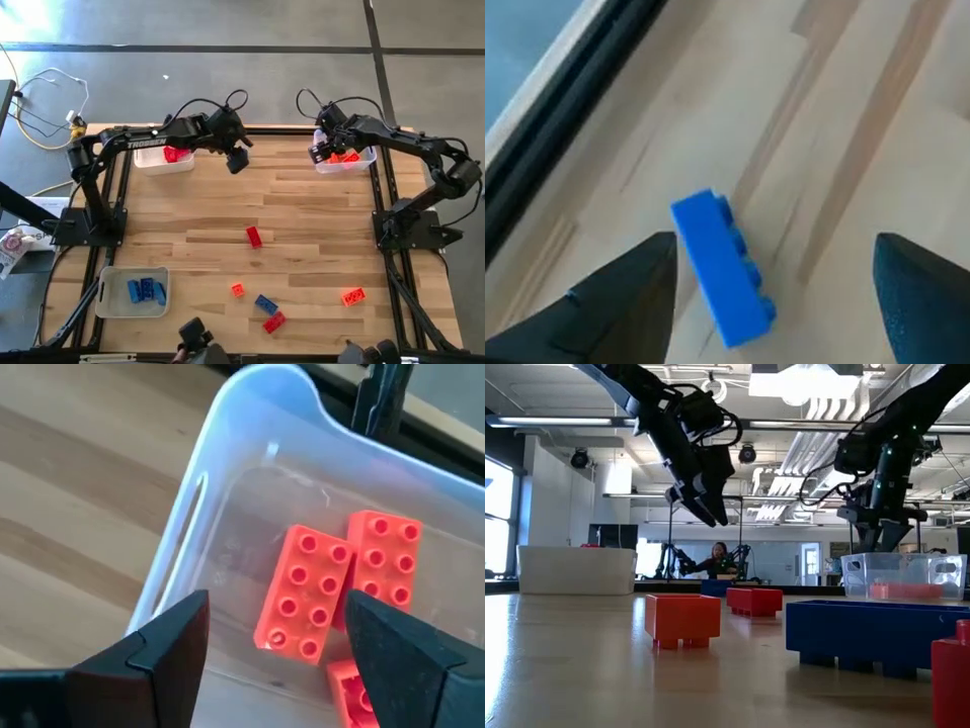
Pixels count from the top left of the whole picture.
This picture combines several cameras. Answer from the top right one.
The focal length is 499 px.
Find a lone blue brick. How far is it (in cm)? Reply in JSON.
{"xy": [723, 271], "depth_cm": 20.6}
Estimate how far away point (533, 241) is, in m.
0.25
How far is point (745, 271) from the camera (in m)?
0.21
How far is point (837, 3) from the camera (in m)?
0.27
